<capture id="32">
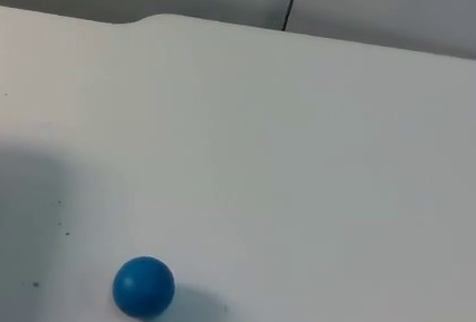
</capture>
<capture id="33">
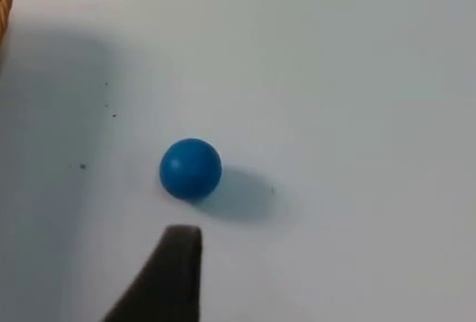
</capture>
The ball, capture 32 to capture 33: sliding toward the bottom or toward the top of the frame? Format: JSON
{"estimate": "toward the top"}
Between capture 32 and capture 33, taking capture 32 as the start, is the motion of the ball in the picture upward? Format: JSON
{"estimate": "yes"}
